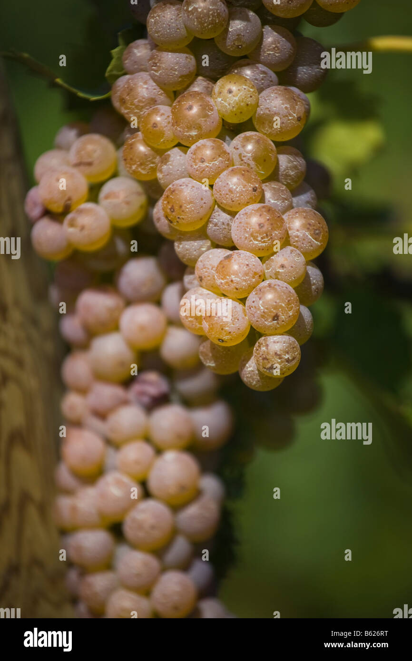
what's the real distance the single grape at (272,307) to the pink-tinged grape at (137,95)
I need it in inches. Approximately 3.2 inches.
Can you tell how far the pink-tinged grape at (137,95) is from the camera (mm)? About 256 millimeters from the camera.
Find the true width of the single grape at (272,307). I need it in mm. The single grape at (272,307): about 15 millimeters.
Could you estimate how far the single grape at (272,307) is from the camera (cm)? 22.6 centimeters.
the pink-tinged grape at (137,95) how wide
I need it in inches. Looks like 0.6 inches.
